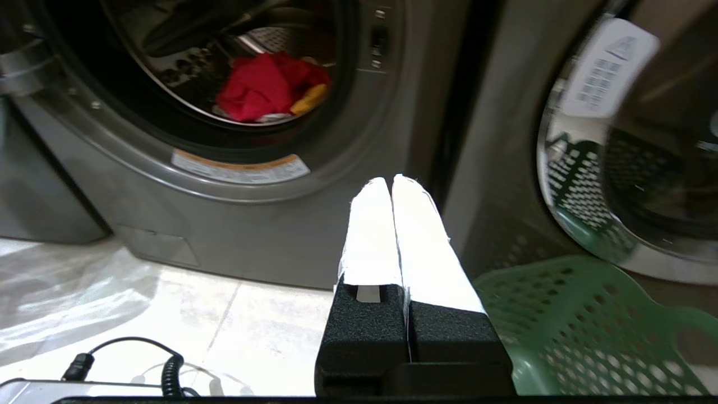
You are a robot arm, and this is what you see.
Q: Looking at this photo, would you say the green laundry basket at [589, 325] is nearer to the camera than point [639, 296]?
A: No
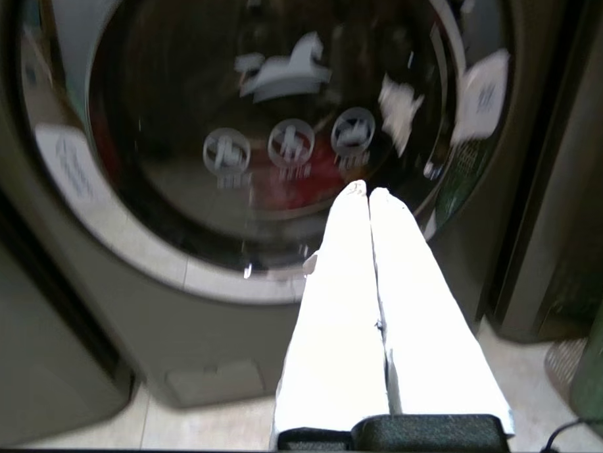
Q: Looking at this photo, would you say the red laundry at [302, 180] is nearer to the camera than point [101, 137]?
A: No
